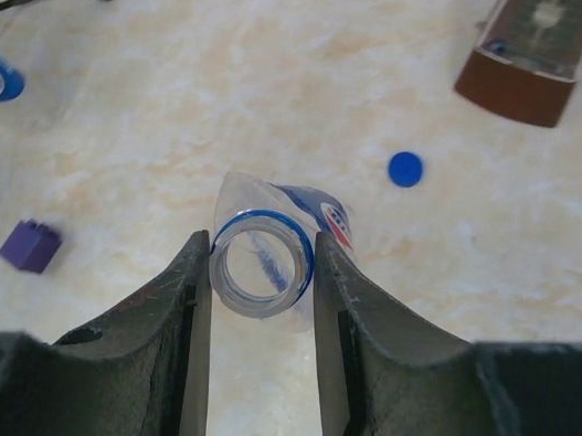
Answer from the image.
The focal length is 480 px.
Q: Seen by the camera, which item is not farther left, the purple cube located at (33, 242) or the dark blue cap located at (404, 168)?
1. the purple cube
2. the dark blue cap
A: 2
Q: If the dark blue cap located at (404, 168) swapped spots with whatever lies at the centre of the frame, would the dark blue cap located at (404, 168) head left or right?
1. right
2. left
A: 2
